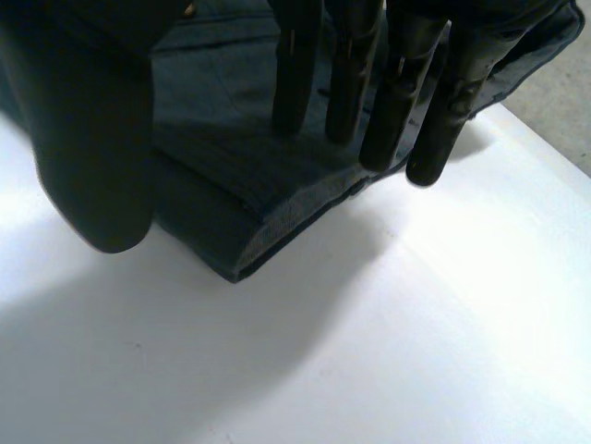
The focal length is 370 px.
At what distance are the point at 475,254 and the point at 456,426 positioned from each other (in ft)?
0.348

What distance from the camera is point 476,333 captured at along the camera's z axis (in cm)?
18.8

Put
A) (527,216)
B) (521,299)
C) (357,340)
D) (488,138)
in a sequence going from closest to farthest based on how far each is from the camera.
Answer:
(357,340)
(521,299)
(527,216)
(488,138)

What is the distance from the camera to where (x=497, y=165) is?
35.8 centimetres

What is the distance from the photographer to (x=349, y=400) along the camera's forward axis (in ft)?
0.473

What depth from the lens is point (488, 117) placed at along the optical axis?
50.9cm

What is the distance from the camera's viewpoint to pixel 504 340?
7.62 inches

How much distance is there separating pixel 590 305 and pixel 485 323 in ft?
0.419

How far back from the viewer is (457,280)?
0.205 meters

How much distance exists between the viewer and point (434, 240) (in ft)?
0.711

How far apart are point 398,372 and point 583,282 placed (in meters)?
0.215

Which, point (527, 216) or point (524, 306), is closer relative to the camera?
point (524, 306)

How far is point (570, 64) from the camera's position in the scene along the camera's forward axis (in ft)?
1.780

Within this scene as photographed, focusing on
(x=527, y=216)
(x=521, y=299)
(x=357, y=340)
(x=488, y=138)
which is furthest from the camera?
(x=488, y=138)

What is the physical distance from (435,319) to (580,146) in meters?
0.563

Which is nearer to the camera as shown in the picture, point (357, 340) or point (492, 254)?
point (357, 340)

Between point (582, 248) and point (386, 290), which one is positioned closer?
point (386, 290)

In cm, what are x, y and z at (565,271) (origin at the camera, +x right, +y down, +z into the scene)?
(20.6, 4.0, 27.1)

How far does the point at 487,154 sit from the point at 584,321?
182mm

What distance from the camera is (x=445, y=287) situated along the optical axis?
198 millimetres

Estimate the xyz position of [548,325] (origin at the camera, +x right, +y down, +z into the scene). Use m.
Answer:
(0.154, 0.064, 0.217)

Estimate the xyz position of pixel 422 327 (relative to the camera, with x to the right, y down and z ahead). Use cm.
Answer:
(6.4, 5.3, 17.7)
